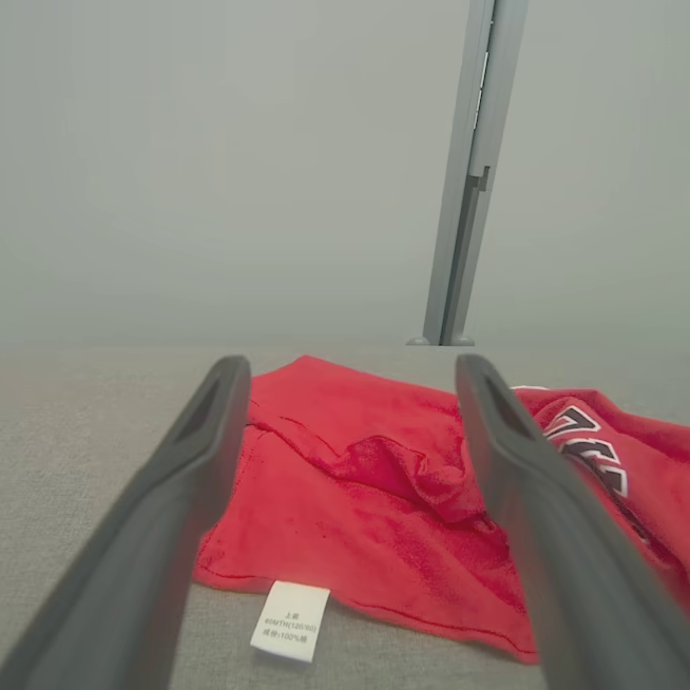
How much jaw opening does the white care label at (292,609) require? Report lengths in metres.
It measures about 0.025 m.
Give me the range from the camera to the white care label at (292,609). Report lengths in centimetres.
Its depth is about 21.5 cm.
